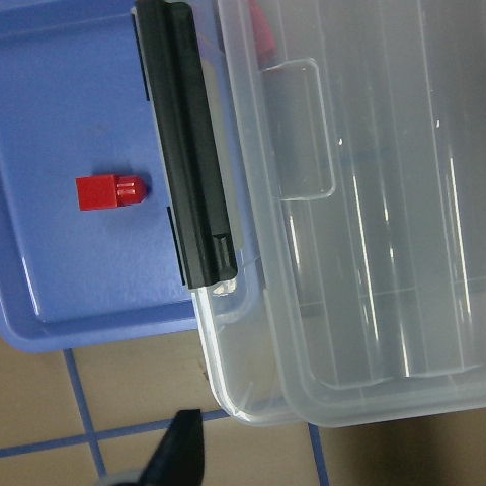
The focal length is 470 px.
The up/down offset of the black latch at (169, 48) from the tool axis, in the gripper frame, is 16.5 cm up.
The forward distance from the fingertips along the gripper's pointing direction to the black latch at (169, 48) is 14.6 cm.
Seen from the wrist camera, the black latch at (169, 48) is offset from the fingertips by 10.1 cm to the left.
